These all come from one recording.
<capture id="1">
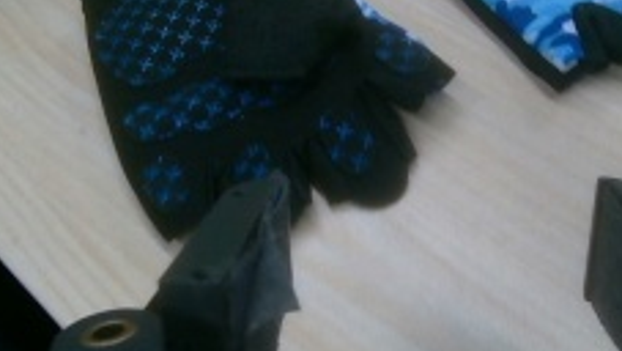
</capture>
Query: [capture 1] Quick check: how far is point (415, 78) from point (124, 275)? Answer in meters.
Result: ~0.093 metres
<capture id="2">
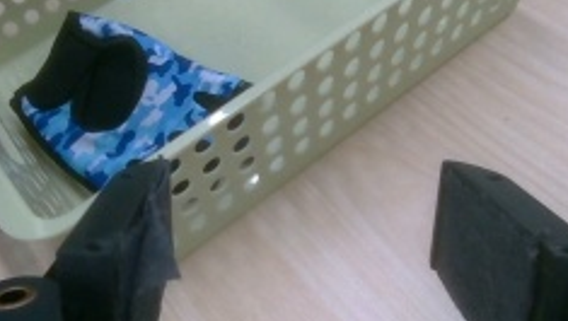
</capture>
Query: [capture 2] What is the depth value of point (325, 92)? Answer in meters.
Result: Around 0.226 metres.
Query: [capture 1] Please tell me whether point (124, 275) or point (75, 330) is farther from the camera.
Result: Point (124, 275) is the farther one.
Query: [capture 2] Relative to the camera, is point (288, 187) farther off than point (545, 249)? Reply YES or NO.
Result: YES
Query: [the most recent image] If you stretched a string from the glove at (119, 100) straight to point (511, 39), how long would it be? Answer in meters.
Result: roughly 0.214 metres
